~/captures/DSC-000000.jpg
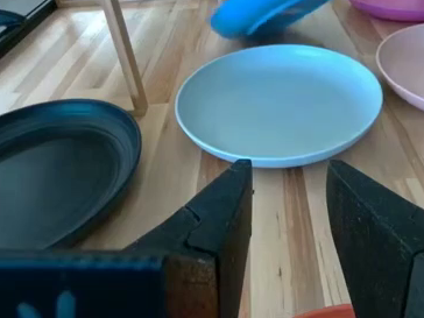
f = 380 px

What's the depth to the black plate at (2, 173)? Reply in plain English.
Roughly 33.4cm from the viewpoint.

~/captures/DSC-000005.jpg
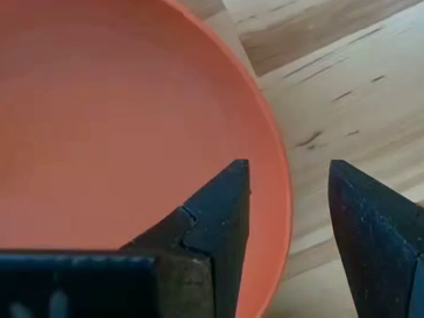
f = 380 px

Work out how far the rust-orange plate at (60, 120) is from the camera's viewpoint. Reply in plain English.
It's roughly 17.9cm from the lens.

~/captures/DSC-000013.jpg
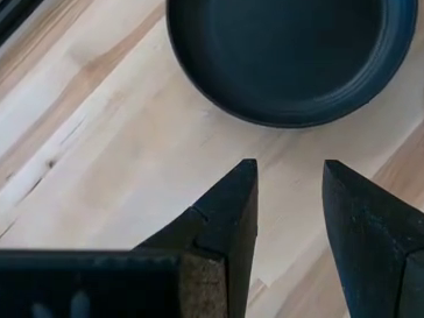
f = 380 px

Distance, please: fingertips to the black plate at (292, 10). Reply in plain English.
The gap is 23.2cm.

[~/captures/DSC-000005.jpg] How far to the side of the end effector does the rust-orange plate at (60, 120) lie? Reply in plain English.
I'd say 10.6cm left.

